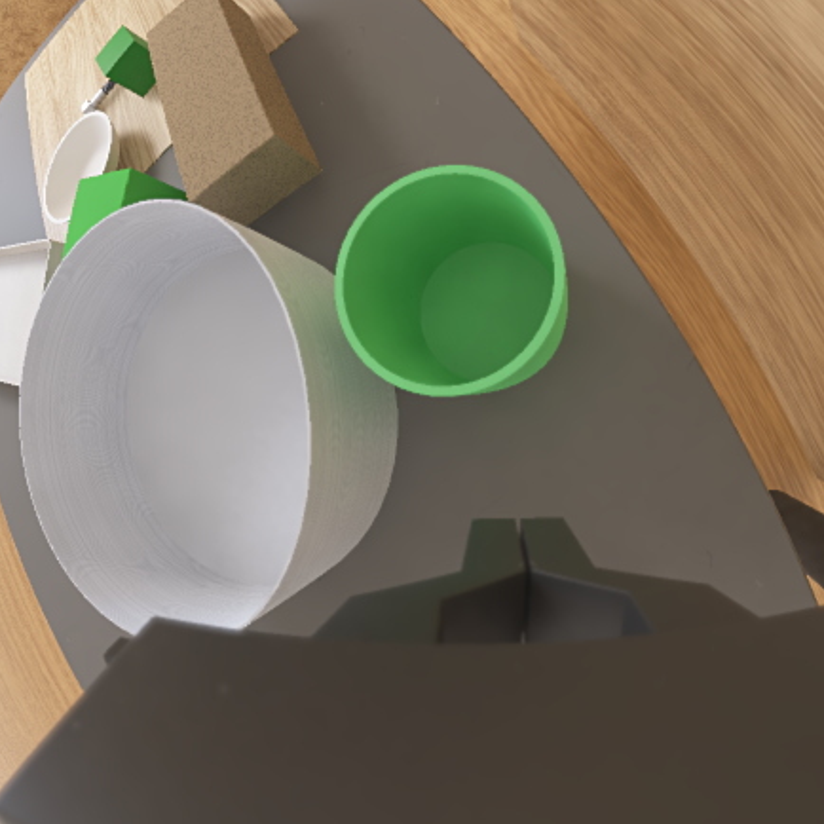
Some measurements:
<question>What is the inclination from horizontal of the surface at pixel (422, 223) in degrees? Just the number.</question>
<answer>89</answer>
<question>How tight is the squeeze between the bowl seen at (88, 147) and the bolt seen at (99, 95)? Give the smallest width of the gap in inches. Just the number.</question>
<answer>1.1</answer>
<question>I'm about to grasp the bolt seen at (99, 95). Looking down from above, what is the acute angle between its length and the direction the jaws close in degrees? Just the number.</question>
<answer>35</answer>
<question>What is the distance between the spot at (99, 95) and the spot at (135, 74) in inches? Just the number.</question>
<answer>2.7</answer>
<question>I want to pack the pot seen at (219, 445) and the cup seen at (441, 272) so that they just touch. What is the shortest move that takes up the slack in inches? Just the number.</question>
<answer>0.7</answer>
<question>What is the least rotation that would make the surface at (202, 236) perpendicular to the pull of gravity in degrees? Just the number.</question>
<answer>89</answer>
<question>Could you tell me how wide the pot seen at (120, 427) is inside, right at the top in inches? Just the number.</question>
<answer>8.7</answer>
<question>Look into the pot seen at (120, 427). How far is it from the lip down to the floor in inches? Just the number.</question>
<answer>3.7</answer>
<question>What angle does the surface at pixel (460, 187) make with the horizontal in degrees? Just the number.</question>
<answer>90</answer>
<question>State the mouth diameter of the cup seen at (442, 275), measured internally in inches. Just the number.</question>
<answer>3.1</answer>
